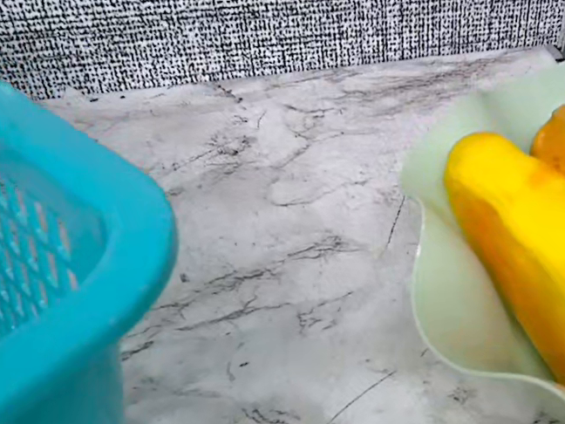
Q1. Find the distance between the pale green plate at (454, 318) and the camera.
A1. ~6.8 in

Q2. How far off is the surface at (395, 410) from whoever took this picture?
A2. ~8.2 in

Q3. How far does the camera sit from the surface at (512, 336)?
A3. ~7.8 in

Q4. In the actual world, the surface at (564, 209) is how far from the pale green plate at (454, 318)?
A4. ~1.8 in

